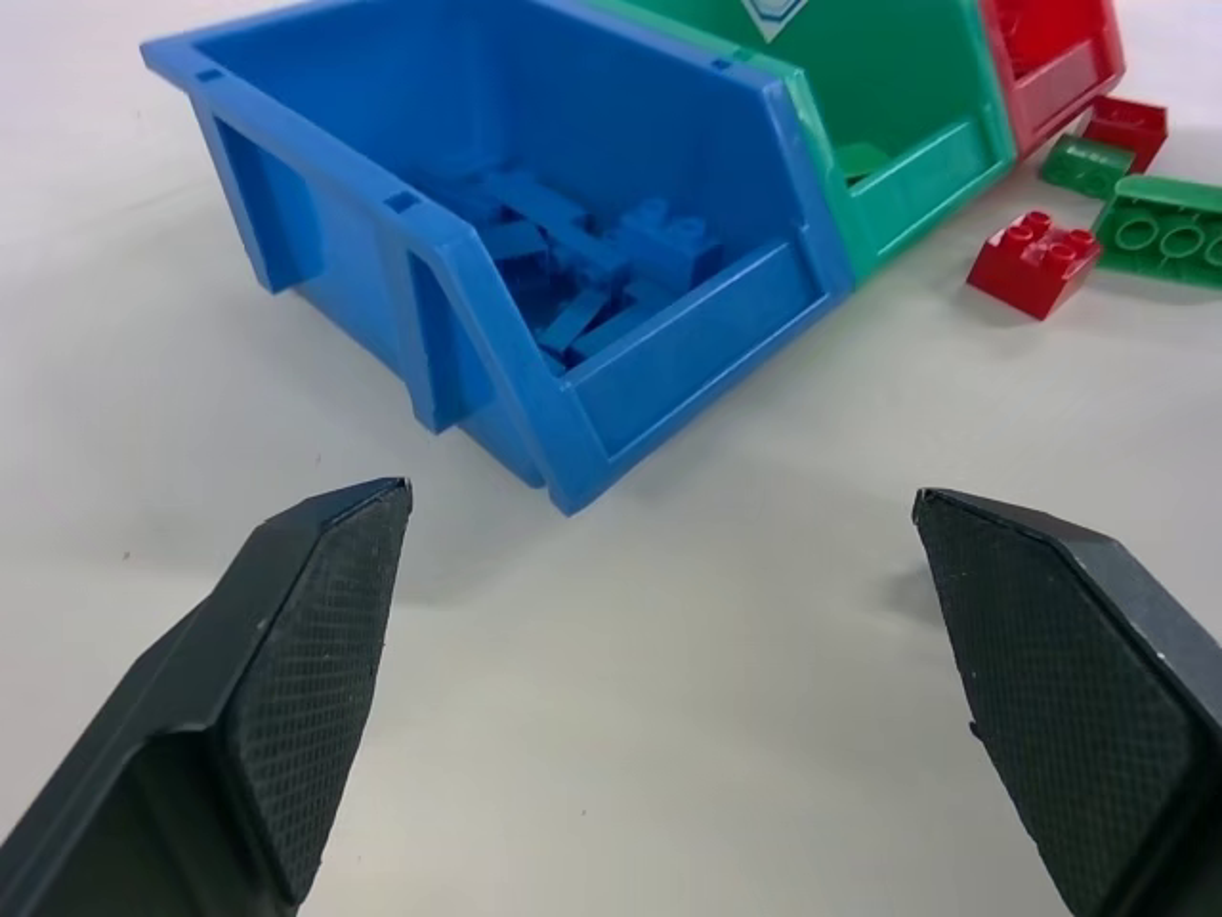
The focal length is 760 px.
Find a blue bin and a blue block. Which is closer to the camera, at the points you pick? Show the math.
Blue bin: pixel (384, 201), depth: about 17.3 cm
Blue block: pixel (673, 249), depth: about 23.4 cm
Depths: 17.3 < 23.4
Answer: blue bin
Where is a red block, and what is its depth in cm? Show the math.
Pixel: (1033, 266)
Edge pixels: (991, 239), (1080, 283)
Apparent size = sqrt((1080 - 991)^2 + (283 - 239)^2) = 99 px
Physical size: about 3.5 cm
Depth = focal length * physical size / apparent size = 760 * 3.5 / 99 = 26.9 cm
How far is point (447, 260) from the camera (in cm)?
16.0
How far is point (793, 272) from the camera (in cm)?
21.4
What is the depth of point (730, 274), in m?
0.202
